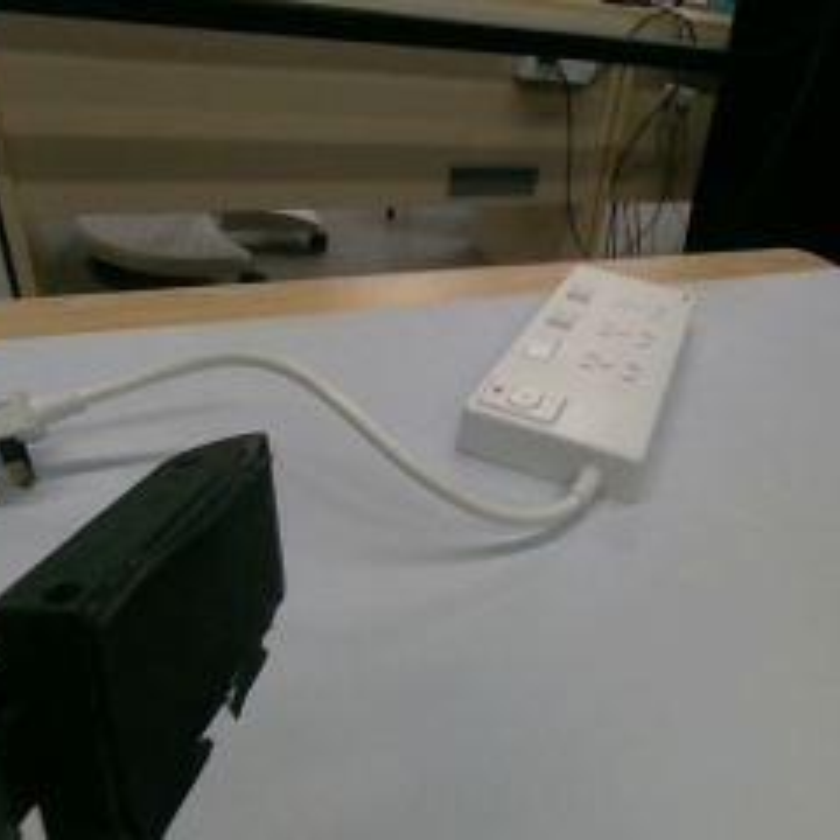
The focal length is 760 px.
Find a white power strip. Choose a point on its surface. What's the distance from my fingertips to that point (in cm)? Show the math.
Where the fingertips would meet: at (590, 470), depth ~ 11.4 cm
White power strip: at (565, 411), depth ~ 35.8 cm
Ahead = object depth - fingertip depth = 35.8 - 11.4 = 24.4 cm
Right of the fingertips ~ 0.9 cm
Down from the fingertips ~ -1.2 cm
Total distance = sqrt(ahead**2 + right**2 + down**2) = sqrt(24.4**2 + 0.9**2 + (-1.2)**2) = 24.4 cm
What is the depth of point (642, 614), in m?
0.290
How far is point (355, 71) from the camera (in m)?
1.398
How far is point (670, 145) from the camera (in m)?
1.801
